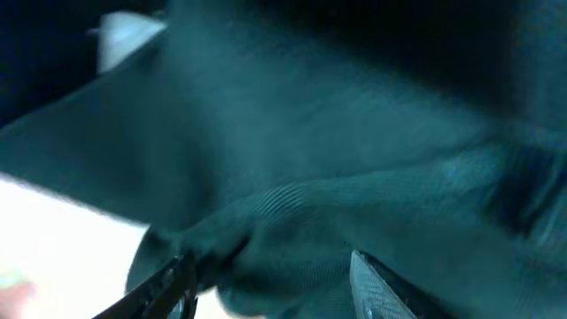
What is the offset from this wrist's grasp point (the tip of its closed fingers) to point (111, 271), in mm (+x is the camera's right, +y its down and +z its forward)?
(-127, 50, 118)

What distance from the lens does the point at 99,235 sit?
0.210 m

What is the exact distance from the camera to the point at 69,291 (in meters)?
0.238

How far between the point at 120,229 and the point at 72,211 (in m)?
0.049

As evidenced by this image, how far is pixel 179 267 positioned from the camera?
7.7cm

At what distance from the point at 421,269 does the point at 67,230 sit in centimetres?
25.0

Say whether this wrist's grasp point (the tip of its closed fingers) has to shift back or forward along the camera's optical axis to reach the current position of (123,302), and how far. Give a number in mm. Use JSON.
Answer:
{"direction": "back", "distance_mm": 35}

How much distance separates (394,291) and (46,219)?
27.4cm

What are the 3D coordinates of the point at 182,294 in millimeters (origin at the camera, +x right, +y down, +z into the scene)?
(-27, 37, 78)

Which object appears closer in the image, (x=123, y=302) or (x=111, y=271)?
(x=123, y=302)

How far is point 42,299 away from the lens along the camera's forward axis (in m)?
0.256

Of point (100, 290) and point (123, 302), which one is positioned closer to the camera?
point (123, 302)

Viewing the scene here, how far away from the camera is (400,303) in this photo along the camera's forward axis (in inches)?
2.42

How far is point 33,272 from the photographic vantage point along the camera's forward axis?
0.834ft

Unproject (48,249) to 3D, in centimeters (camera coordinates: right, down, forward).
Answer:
(-19.5, 7.6, 23.9)

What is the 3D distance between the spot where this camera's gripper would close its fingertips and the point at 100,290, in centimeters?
20.2

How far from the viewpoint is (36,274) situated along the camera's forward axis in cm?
25.2

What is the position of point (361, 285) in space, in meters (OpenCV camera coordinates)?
(0.024, 0.038, 0.086)

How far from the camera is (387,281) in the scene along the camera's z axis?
0.070 meters

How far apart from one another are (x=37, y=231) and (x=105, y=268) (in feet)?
0.263

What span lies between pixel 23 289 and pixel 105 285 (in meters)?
0.117

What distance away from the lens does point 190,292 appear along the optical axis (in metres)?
0.087

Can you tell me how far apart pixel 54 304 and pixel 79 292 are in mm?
41
